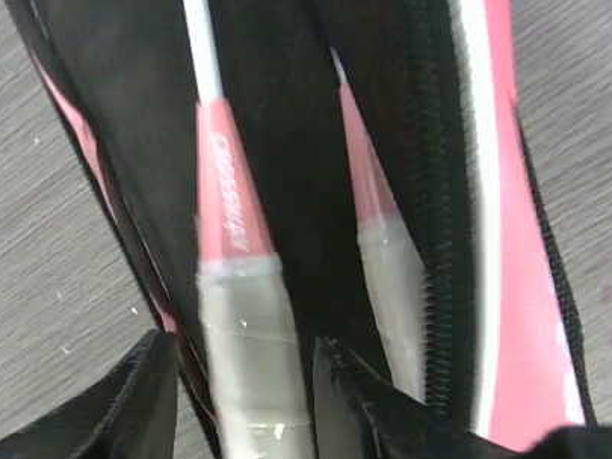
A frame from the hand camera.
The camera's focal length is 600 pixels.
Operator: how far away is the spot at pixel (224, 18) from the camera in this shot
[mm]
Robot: Close to 222mm.
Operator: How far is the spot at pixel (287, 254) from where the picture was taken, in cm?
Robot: I'd say 22.6cm.
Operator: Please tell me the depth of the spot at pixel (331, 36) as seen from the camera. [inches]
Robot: 8.1in.
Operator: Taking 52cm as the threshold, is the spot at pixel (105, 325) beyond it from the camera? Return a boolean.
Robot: false
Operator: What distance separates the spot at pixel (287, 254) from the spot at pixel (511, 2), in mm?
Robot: About 119mm.
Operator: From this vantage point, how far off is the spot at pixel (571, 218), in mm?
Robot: The camera is 220mm from the spot at pixel (571, 218).
